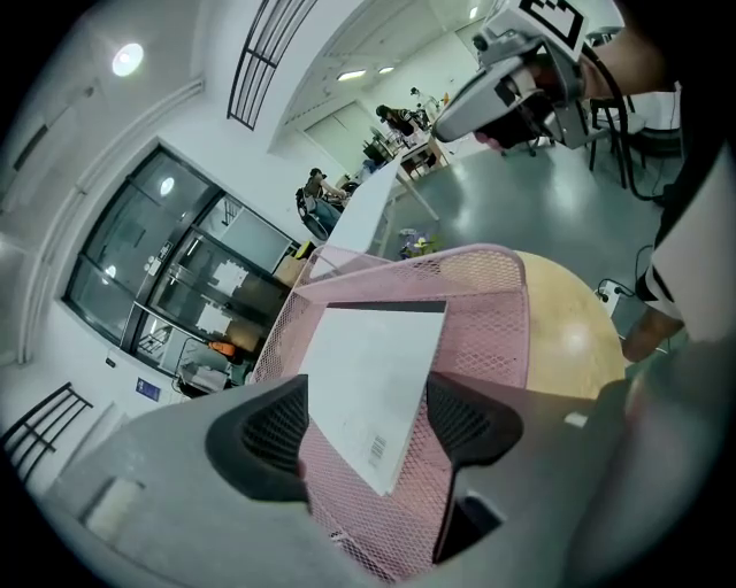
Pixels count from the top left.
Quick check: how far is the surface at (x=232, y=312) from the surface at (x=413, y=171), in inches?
161.6 in.
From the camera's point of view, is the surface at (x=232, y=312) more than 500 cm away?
No.
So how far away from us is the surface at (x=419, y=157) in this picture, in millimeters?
2319 mm.
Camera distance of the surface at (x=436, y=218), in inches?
65.0 in.
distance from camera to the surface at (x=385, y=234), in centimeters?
134.2 cm.
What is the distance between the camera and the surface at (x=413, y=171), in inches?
103.1 in.
